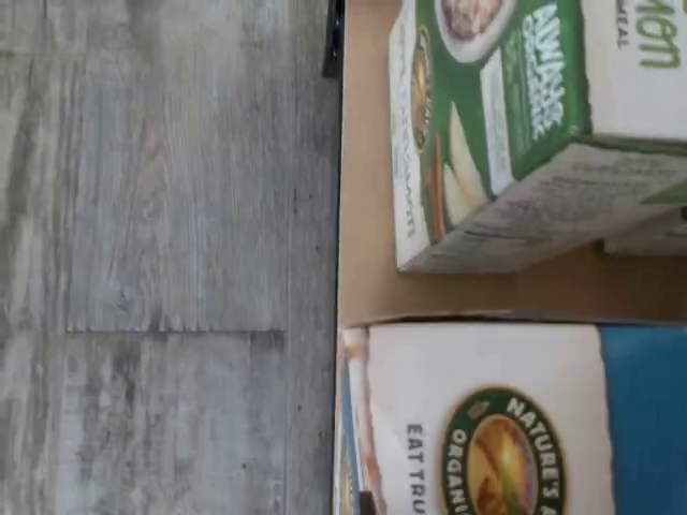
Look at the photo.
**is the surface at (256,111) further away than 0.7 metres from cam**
nope

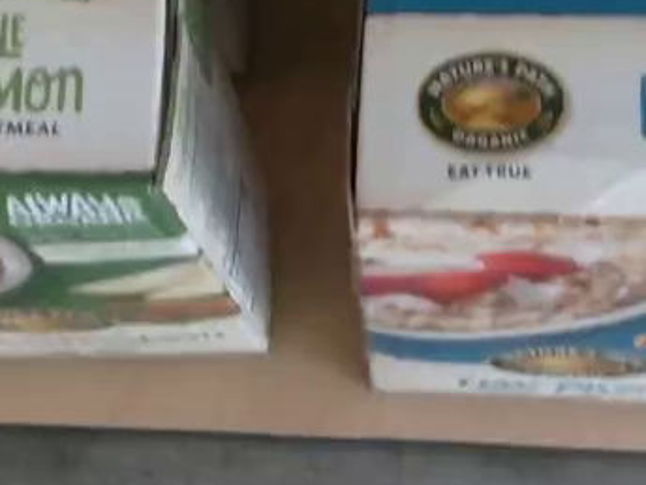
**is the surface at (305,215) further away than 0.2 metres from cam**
yep

